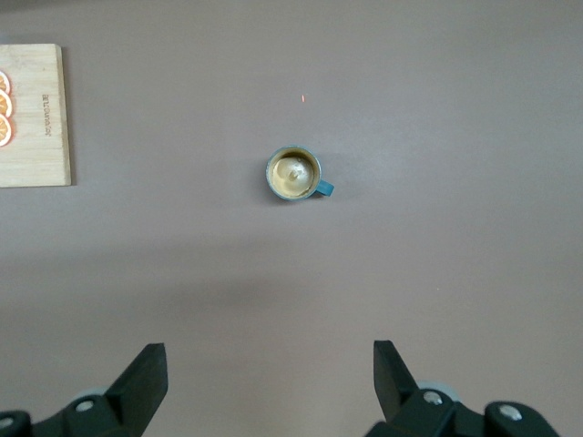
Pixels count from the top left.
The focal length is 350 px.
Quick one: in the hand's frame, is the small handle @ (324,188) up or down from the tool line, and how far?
The gripper should go 2.4 in up.
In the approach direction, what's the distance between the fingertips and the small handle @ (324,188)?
Estimated 16.7 in.
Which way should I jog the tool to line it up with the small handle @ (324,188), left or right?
For the small handle @ (324,188), it's right.
